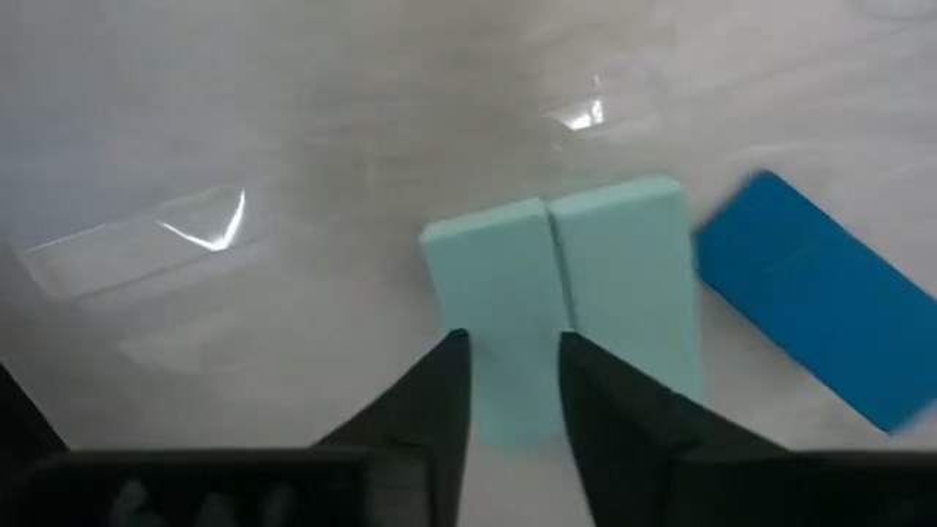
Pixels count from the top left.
**Question:** How far must the fingertips go to be at the blue block? Roughly is fine.
**Answer:** Roughly 85 millimeters

